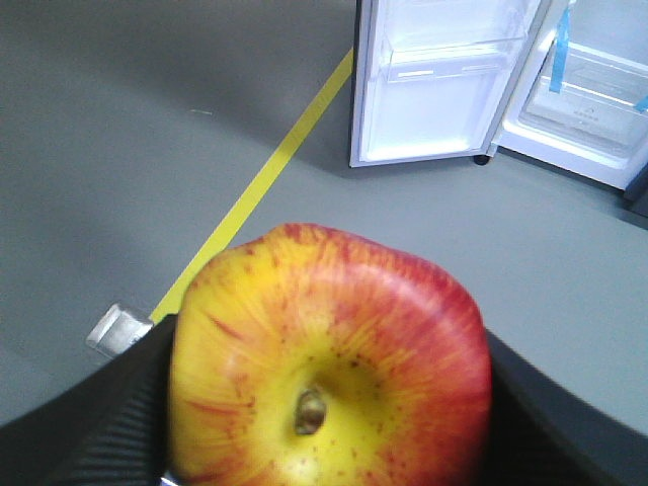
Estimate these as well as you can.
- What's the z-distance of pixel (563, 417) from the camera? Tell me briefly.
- The distance between the lens and pixel (563, 417) is 8.0 cm.
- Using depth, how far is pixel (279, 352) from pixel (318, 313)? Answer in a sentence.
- A string stretched from pixel (279, 352) to pixel (318, 313) would measure 1.1 cm.
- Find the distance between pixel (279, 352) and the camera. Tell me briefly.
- Pixel (279, 352) lies at roughly 9.8 cm from the camera.
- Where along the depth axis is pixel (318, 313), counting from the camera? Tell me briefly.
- The camera depth at pixel (318, 313) is 10.0 cm.
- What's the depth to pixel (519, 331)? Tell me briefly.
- Measured from the camera, pixel (519, 331) is 118.0 cm away.
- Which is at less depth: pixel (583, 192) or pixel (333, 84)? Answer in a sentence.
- Between pixel (583, 192) and pixel (333, 84), the one more in the foreground is pixel (583, 192).
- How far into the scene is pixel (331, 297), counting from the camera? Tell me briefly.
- Judging by eye, pixel (331, 297) is 10.1 cm from the camera.
